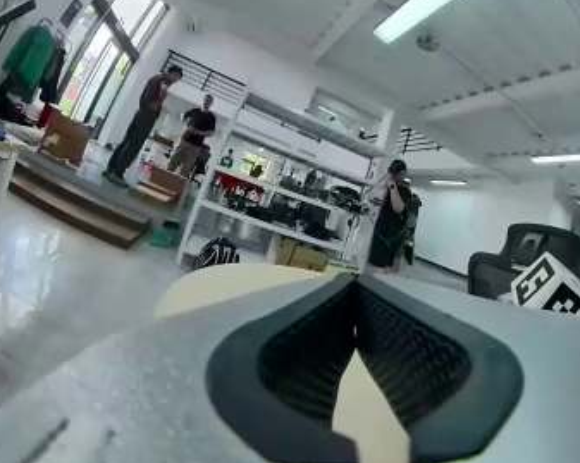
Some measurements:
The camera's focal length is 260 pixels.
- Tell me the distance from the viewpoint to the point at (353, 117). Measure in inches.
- 210.4 inches
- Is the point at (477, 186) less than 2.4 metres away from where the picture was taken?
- no
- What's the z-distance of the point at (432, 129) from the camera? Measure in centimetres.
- 349.0 centimetres
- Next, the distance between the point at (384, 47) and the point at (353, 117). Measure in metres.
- 3.219 metres
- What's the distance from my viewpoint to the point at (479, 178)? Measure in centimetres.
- 457.7 centimetres
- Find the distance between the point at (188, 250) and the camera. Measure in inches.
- 116.1 inches
